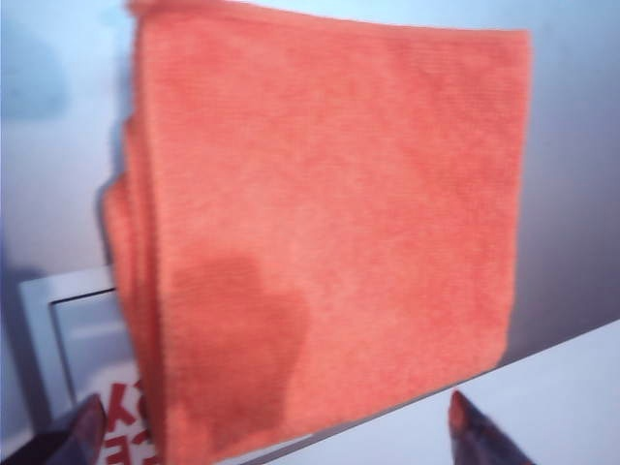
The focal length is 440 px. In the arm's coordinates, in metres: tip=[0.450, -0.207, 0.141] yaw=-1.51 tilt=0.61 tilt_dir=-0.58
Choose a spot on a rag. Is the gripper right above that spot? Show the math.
Rag: at (329, 223)
Where the gripper would land: (229, 345)
Error right in the picture ≈ 0.038 m
Error up in the picture ≈ 0.040 m
Picture right, in the arm's axes = (cos(yaw), sin(yaw)) = (cos(-1.51), sin(-1.51)) = (0.061, -0.998)
Picture up, in the arm's axes = (-sin(yaw), cos(yaw)) = (0.998, 0.061)
Move = error right · picture right + error up · picture up = 0.038 · (0.061, -0.998) + 0.040 · (0.998, 0.061) = (0.042, -0.035) m
Target = tip + move = (0.450, -0.207) + (0.042, -0.035) = (0.492, -0.242) m
Distance to move = √(0.042² + (-0.035)²) = 0.055 m
Lined up (within 0.02 m)? 0.055 ≥ 0.02, so no
